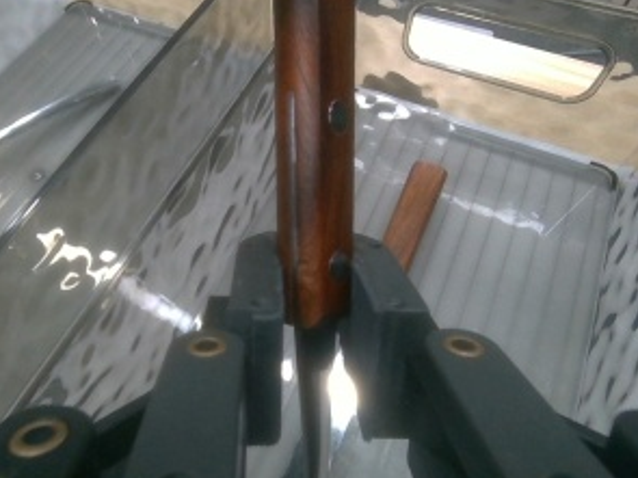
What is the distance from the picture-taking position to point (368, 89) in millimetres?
261

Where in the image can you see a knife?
(312,143)

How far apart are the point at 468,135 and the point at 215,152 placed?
0.486ft

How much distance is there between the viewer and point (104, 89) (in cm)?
25.5

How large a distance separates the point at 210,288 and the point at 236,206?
0.04 m

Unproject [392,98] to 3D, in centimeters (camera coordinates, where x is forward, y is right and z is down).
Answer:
(25.8, 3.9, -7.5)

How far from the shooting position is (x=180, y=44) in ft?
0.57

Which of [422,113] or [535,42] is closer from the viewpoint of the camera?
[535,42]

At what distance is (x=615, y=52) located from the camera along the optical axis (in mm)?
199

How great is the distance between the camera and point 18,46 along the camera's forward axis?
26.7cm

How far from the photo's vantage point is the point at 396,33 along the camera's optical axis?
0.747 ft

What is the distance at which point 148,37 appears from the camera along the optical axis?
0.28 metres

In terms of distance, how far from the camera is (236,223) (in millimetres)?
194

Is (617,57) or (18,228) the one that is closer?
(18,228)

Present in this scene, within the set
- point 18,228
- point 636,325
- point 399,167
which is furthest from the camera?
point 399,167

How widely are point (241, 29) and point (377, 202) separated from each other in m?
0.10

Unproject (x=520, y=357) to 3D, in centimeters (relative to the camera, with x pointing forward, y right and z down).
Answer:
(19.7, 7.9, 4.8)

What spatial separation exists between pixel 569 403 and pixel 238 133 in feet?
0.53
